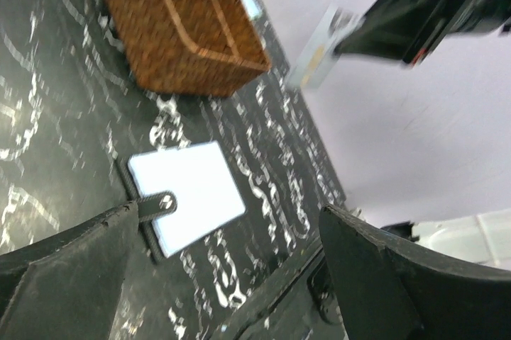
> How far forward of the tool tip is the wicker basket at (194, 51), along the tool axis?
Approximately 19.8 centimeters
> Is it a move to the right to line the TCP up with the wicker basket? Reply YES or NO.
NO
